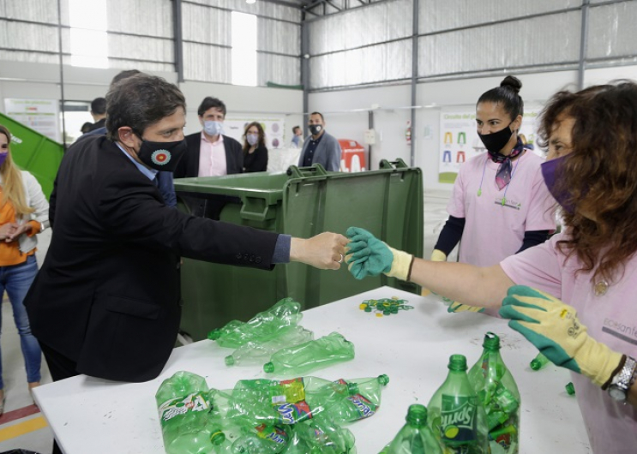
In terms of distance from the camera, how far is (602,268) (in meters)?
1.12

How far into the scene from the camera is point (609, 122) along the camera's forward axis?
41.3 inches

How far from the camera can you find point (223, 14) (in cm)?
1358

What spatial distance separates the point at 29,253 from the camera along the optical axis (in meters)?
2.84

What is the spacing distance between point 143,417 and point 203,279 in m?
1.95

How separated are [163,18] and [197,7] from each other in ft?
3.32

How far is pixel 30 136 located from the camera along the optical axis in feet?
20.2

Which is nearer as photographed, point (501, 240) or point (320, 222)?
point (501, 240)

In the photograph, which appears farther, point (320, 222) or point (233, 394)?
point (320, 222)

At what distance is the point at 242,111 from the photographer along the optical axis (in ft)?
45.9

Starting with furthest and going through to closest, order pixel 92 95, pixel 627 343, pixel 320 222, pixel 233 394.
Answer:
pixel 92 95 > pixel 320 222 > pixel 233 394 > pixel 627 343

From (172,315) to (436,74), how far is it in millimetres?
11878

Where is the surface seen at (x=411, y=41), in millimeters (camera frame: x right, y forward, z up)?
(2362, 12727, 4692)

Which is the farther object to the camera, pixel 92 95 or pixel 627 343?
pixel 92 95

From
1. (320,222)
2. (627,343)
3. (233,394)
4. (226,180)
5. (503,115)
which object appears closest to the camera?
(627,343)

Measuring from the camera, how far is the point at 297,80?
51.2 ft

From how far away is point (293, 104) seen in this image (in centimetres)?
1530

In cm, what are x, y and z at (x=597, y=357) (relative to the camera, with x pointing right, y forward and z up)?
(55, 100, -26)

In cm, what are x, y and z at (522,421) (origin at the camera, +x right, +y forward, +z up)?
(54, 132, -51)

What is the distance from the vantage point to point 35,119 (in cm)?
1082

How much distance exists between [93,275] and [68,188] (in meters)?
0.29

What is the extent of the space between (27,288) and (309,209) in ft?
5.45

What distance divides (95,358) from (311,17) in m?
15.2
